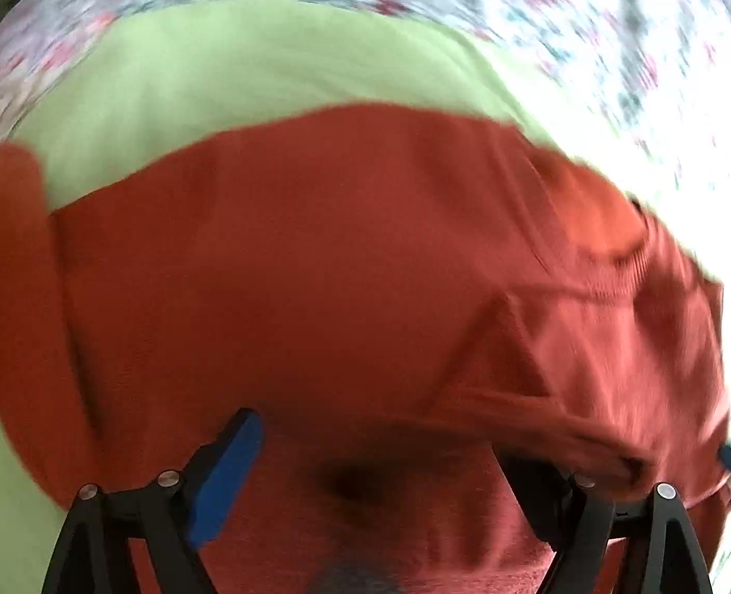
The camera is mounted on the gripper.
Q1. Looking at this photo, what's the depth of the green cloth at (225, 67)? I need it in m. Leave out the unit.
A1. 0.136

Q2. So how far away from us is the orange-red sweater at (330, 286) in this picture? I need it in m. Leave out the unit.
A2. 0.123

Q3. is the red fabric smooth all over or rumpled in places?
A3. it's rumpled in places, with folds bunched up near the gripper.

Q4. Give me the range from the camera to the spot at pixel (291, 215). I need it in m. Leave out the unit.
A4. 0.129

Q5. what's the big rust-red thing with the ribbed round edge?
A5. it's a sweater or similar long-sleeved top.

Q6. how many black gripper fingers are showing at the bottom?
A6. two

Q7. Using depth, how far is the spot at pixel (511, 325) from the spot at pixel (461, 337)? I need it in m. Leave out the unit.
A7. 0.025

